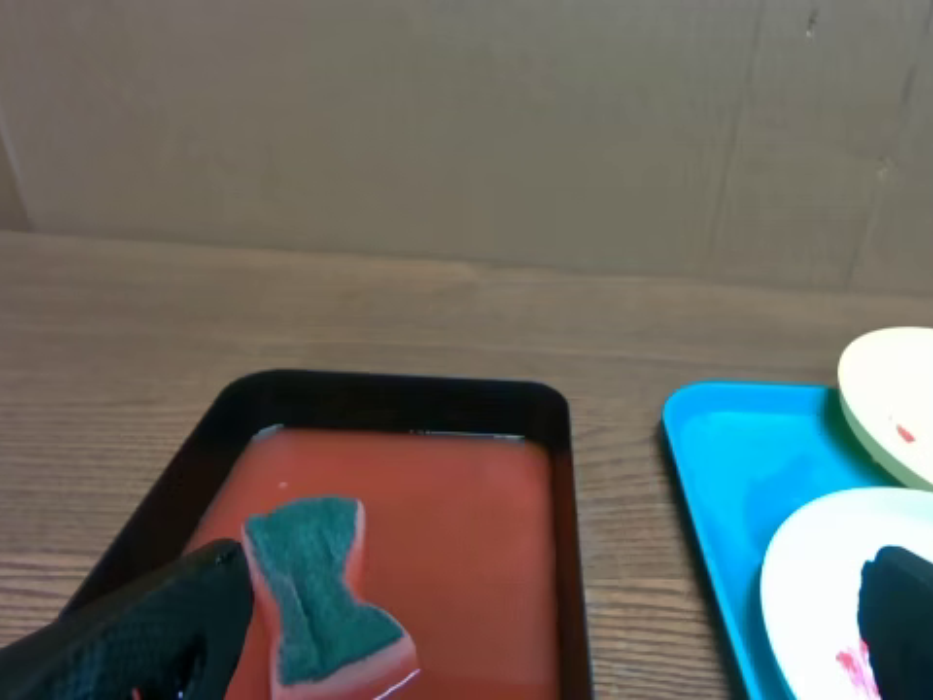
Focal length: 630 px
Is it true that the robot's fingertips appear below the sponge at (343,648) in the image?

No.

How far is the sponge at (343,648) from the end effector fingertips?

About 167 mm.

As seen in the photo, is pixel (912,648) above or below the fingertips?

Below.

